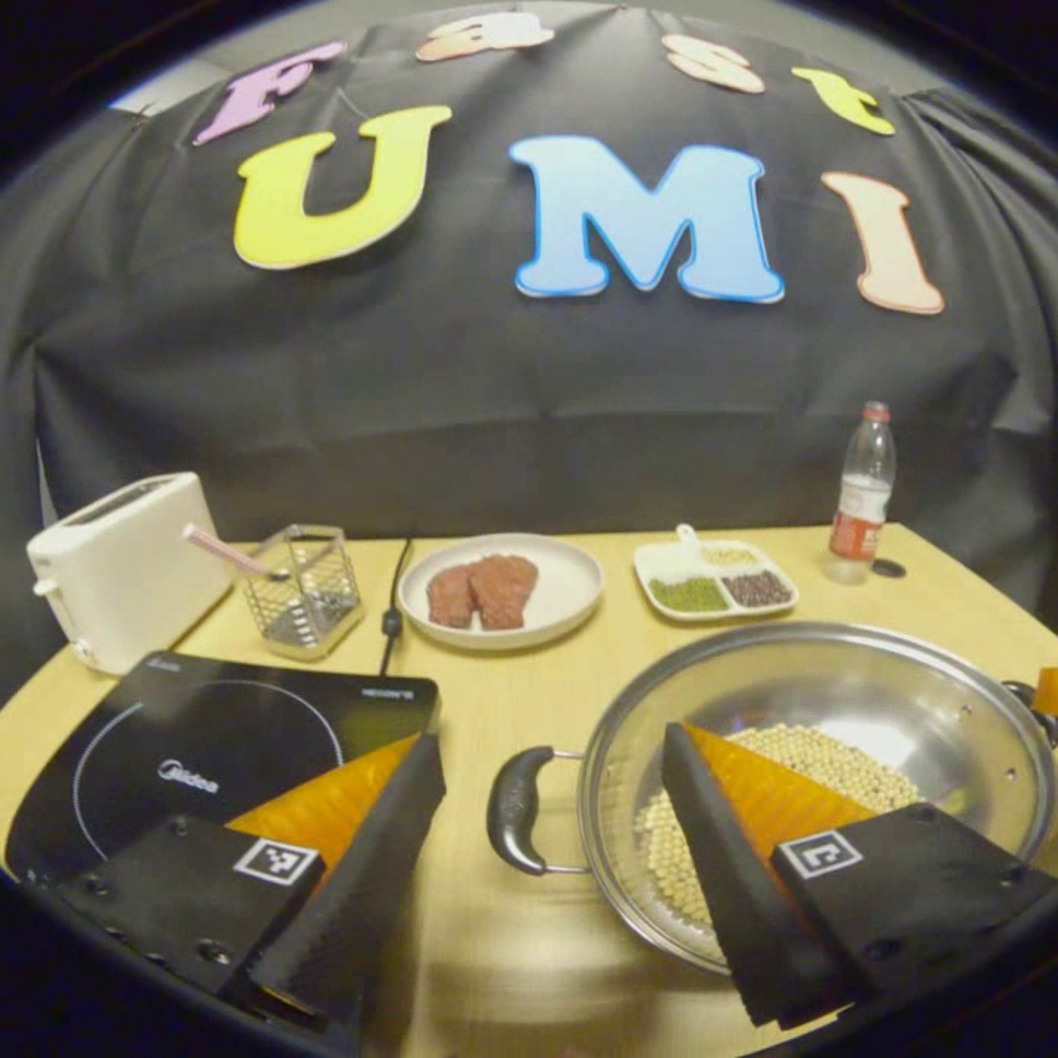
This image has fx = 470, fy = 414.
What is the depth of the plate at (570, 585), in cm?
51.9
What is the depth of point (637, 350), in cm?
57.2
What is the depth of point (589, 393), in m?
0.598
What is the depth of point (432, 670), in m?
0.402
